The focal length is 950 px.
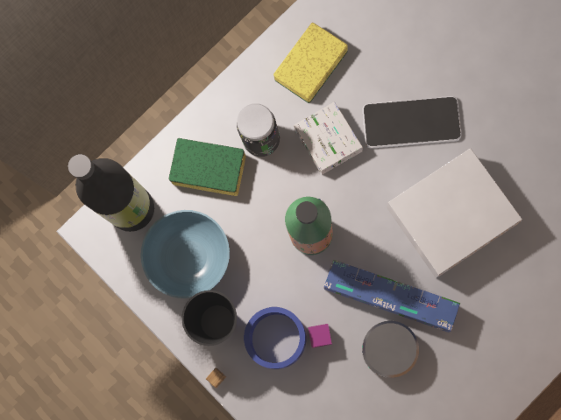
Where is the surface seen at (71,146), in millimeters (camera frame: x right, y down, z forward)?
(-448, -136, 2026)

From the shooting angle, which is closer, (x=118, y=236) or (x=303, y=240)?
(x=303, y=240)

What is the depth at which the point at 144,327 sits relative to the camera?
2105mm

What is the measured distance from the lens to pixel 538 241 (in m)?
1.47

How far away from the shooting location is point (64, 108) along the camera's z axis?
6.108ft

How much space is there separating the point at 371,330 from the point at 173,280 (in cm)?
31.8

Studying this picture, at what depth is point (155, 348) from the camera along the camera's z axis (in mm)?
2095

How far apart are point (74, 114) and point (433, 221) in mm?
837

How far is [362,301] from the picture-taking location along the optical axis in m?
1.45

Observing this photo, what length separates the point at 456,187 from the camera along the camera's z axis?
1442 mm

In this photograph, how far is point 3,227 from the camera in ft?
7.12

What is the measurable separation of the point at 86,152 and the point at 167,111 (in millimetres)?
215

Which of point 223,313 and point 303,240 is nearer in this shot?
point 303,240

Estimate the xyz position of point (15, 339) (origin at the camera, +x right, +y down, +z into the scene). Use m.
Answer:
(-0.594, 0.292, 2.120)

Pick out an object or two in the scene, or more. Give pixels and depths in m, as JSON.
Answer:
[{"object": "block", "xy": [216, 377], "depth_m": 1.442}, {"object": "box", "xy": [328, 138], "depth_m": 1.490}]

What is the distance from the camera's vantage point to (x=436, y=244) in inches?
56.25

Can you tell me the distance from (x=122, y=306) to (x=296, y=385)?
0.77 meters
